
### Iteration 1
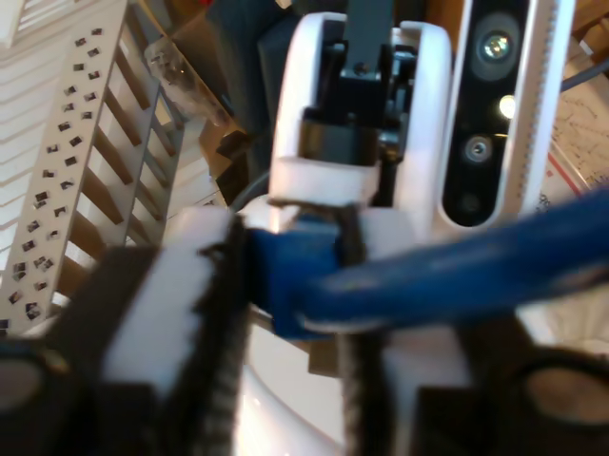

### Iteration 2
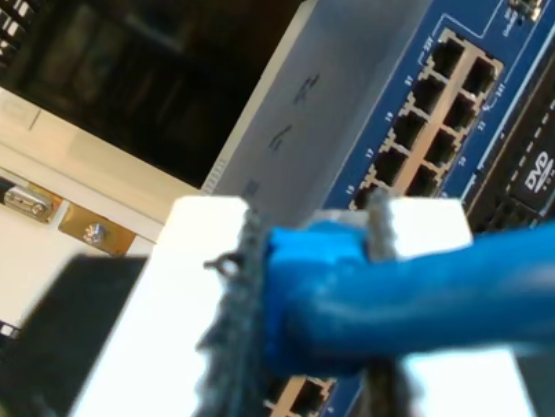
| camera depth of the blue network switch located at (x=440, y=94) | 0.29 m |
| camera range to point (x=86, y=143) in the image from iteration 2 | 2.78 m |
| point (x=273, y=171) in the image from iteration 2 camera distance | 0.37 m |
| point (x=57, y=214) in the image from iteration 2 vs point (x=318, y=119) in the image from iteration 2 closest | Point (x=318, y=119) in the image from iteration 2 |
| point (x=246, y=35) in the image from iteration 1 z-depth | 2.01 m |
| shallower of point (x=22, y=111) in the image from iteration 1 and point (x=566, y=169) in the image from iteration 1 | Point (x=566, y=169) in the image from iteration 1 |
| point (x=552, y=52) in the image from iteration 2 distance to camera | 0.28 m |
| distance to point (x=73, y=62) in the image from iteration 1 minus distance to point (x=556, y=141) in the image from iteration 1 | 2.18 m |
